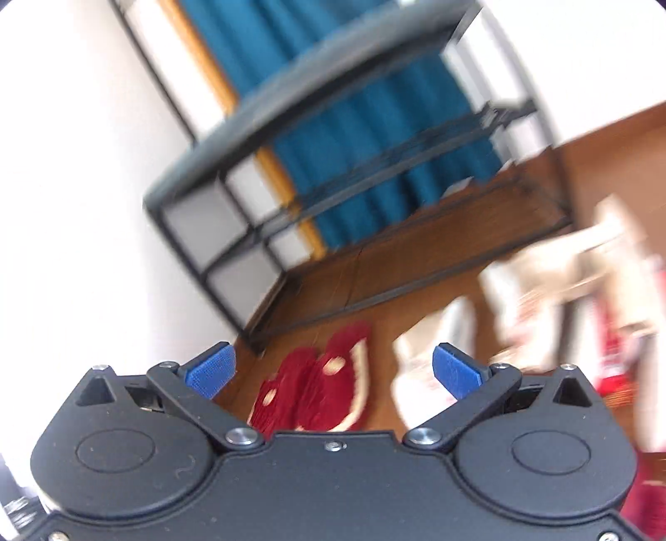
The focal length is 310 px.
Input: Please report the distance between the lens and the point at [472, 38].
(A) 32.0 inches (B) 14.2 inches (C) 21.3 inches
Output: C
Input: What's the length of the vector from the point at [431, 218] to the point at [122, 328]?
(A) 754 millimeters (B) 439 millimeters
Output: A
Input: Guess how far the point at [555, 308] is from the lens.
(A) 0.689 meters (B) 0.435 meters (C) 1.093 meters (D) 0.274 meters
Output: D
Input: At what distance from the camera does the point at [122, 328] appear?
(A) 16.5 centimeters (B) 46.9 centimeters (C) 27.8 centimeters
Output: B
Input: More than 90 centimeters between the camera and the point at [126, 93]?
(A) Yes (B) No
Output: B
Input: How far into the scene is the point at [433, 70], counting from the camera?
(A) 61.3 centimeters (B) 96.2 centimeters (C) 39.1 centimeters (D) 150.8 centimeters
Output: A
